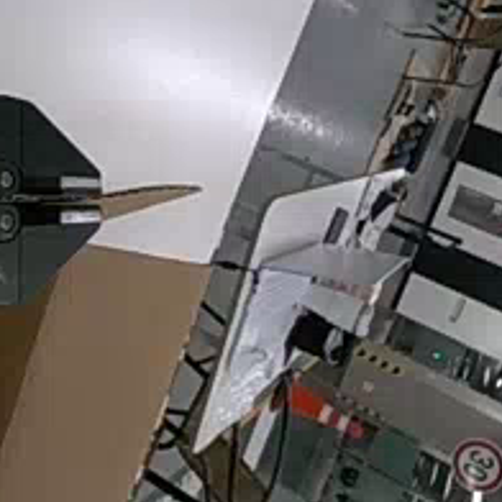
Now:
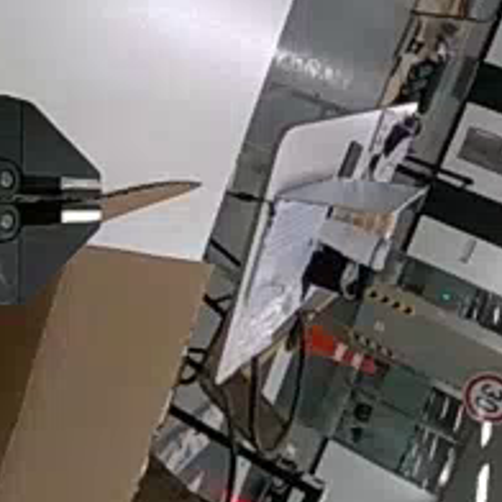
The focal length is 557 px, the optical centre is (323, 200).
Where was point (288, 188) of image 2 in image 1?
[272, 256]
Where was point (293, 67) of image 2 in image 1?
[285, 128]
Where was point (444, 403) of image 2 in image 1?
[433, 468]
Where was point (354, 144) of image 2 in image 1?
[340, 211]
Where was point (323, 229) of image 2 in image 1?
[308, 295]
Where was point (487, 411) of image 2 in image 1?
[477, 479]
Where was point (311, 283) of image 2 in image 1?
[294, 347]
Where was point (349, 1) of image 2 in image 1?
[341, 66]
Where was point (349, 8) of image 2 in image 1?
[341, 73]
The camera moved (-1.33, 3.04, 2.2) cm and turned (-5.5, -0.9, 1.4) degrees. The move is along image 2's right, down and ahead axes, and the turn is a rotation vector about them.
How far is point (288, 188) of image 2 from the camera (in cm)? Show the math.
Same point in image 1: (272, 256)
Lens distortion: small
Without the rotation = (272, 256) rotated by (5.5, 0.9, -1.4) degrees = (282, 203)
Shift in y = 203 − 188 = 15 px
Pixels from centre = 203 − 200 = 3 px
Depth = (focal length × move down − pixels from centre × move ahead) / shift = (557 × 3.04 − 3 × 2.2) / 15 = (1693.28 − 6.6) / 15 = 1686.68 / 15 = 112.4 cm
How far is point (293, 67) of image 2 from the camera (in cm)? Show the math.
Same point in image 1: (285, 128)
Lens distortion: small
Without the rotation = (285, 128) rotated by (5.5, 0.9, -1.4) degrees = (291, 74)
Shift in y = 74 − 67 = 7 px, too small to triangulate
Depth by eye ≈ 277.0 cm
